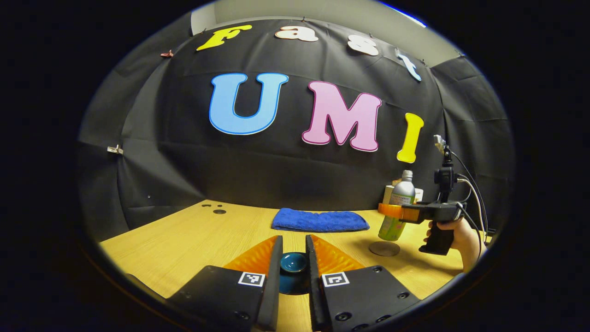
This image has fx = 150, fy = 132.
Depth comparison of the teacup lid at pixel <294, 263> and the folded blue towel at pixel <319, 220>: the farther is the folded blue towel.
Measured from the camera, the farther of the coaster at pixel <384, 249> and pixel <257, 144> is pixel <257, 144>.
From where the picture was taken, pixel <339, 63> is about 57.0 cm away.
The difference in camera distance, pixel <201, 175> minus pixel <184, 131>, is 8.6 cm.
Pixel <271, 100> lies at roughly 55.1 cm from the camera.
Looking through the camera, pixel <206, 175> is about 59.1 cm away.
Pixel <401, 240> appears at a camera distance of 36.1 cm.
